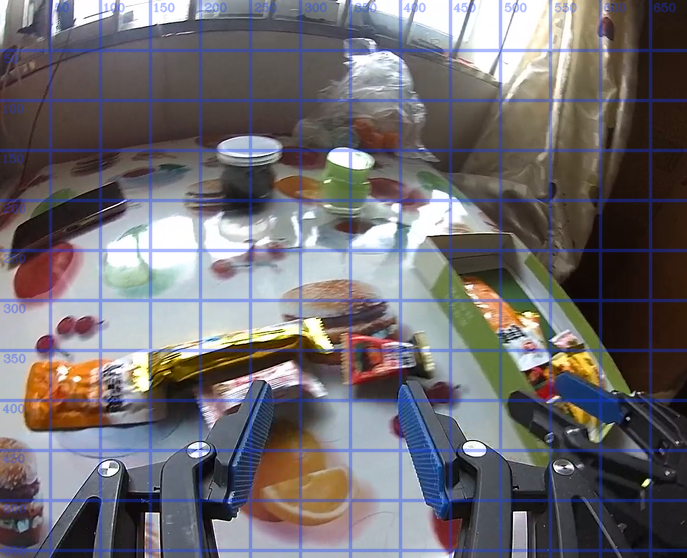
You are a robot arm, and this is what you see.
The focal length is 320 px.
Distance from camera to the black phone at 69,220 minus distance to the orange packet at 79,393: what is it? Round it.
around 0.11 m
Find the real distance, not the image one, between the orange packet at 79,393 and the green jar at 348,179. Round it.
around 0.31 m
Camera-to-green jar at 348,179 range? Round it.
around 0.33 m
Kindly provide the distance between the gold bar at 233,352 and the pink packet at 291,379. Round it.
around 0.04 m
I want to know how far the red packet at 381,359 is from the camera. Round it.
around 0.21 m
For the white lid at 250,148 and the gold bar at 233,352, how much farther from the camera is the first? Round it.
around 0.13 m
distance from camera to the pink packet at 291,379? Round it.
around 0.18 m
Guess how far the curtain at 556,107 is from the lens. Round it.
around 0.51 m
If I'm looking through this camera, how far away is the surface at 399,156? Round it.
around 0.54 m
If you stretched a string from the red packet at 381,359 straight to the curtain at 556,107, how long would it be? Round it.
around 0.71 m
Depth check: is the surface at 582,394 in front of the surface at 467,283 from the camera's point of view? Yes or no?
yes
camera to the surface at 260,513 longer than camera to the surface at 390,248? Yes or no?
no
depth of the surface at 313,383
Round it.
around 0.19 m
